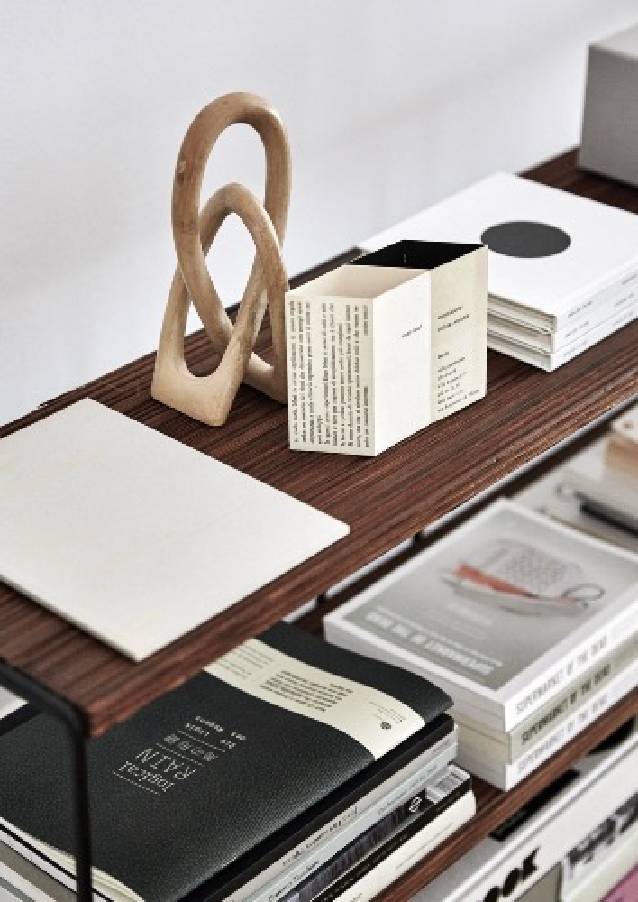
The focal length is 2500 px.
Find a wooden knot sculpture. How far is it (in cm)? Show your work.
Pixel: (199, 280)
Edges: (213, 424), (242, 92)
Size in the image = sqrt((242 - 213)^2 + (424 - 92)^2) = 333 px
Actual size: about 20.8 cm
Depth = focal length * actual size / size in the image = 2500 * 20.8 / 333 = 156.2 cm
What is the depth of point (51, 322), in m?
1.784
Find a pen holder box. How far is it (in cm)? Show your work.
Pixel: (386, 347)
Edges: (291, 439), (485, 248)
Size in the image = sqrt((485 - 291)^2 + (439 - 248)^2) = 272 px
Actual size: about 16.9 cm
Depth = focal length * actual size / size in the image = 2500 * 16.9 / 272 = 155.3 cm
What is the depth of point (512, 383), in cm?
165.8
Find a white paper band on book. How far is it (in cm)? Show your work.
Pixel: (318, 695)
Edges: (222, 657), (415, 731)
Size in the image = sqrt((415 - 222)^2 + (731 - 657)^2) = 207 px
Actual size: about 14.4 cm
Depth = focal length * actual size / size in the image = 2500 * 14.4 / 207 = 173.9 cm
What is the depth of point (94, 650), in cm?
143.5
